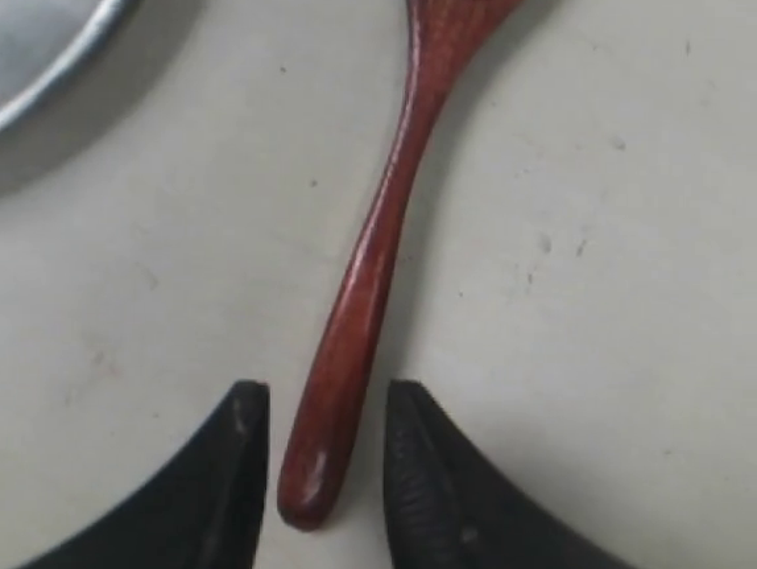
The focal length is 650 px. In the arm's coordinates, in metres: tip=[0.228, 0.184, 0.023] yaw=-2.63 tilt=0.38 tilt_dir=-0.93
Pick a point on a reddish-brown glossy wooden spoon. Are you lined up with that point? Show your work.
Reddish-brown glossy wooden spoon: pixel (459, 3)
Going straight down, the gripper lands at: (333, 404)
Offset right in the image ≈ 0.025 m
Offset up in the image ≈ 0.088 m
Image right, in the arm's axes = (cos(yaw), sin(yaw)) = (cos(-2.63), sin(-2.63)) = (-0.872, -0.490)
Image up, in the arm's axes = (-sin(yaw), cos(yaw)) = (0.490, -0.872)
Move = offset right × image right + offset up × image up = 0.025 × (-0.872, -0.490) + 0.088 × (0.490, -0.872) = (0.021, -0.089) m
New position = tip + move = (0.228, 0.184) + (0.021, -0.089) = (0.249, 0.095) m
Distance to move = √(0.021² + (-0.089)²) = 0.091 m
Lined up (within 0.02 m)? 0.091 ≥ 0.02, so no
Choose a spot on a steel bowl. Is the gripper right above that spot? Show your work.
Steel bowl: pixel (1, 31)
Going straight down, the gripper lands at: (333, 404)
Offset right in the image ≈ -0.080 m
Offset up in the image ≈ 0.083 m
Image right, in the arm's axes = (cos(yaw), sin(yaw)) = (cos(-2.63), sin(-2.63)) = (-0.872, -0.490)
Image up, in the arm's axes = (-sin(yaw), cos(yaw)) = (0.490, -0.872)
Move = offset right × image right + offset up × image up = -0.080 × (-0.872, -0.490) + 0.083 × (0.490, -0.872) = (0.110, -0.033) m
New position = tip + move = (0.228, 0.184) + (0.110, -0.033) = (0.338, 0.151) m
Distance to move = √(0.110² + (-0.033)²) = 0.115 m
Lined up (within 0.02 m)? 0.115 ≥ 0.02, so no
